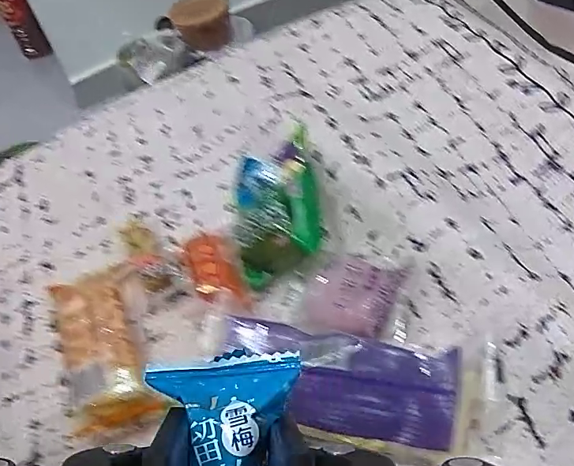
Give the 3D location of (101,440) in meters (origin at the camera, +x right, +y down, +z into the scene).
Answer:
(-0.091, 0.102, 0.267)

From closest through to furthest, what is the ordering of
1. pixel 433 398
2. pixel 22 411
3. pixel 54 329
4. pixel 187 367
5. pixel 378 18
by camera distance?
pixel 187 367
pixel 433 398
pixel 22 411
pixel 54 329
pixel 378 18

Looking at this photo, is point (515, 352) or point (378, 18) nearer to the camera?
point (515, 352)

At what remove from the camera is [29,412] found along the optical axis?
0.289 meters

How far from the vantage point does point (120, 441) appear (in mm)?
266

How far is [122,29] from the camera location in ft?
4.443

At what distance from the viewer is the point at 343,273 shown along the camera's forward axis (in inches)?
10.82

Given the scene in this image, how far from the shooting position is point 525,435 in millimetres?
220

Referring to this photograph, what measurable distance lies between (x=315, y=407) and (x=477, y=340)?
0.077 meters

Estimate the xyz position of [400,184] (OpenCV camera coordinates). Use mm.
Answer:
(59, -25, 303)

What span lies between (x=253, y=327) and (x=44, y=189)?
237mm

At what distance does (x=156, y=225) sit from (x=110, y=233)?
3.4 centimetres

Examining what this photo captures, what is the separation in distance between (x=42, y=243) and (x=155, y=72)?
3.001 feet

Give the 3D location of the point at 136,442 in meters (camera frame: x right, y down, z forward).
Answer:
(-0.071, 0.100, 0.263)

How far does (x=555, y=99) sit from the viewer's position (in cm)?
31.7

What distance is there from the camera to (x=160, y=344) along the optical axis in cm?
29.9

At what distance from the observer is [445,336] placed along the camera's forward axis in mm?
257

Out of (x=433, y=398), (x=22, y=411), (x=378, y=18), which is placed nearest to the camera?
(x=433, y=398)

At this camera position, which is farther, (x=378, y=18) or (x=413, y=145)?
(x=378, y=18)

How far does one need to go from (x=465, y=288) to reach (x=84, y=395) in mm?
186

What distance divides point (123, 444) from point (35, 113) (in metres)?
1.383

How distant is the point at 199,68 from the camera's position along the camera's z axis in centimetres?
45.5

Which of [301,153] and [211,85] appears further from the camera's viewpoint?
[211,85]
